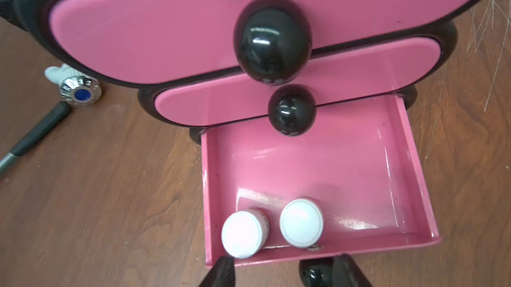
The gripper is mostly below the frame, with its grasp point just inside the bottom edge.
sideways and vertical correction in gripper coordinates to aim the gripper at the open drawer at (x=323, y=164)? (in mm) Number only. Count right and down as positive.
(30, 23)
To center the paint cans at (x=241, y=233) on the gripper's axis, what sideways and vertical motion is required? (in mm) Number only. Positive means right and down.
(-36, 48)
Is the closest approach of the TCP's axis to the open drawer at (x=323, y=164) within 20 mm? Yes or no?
No.
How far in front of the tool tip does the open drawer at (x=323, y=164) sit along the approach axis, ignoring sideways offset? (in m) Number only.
0.11
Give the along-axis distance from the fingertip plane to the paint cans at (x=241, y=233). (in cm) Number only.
6
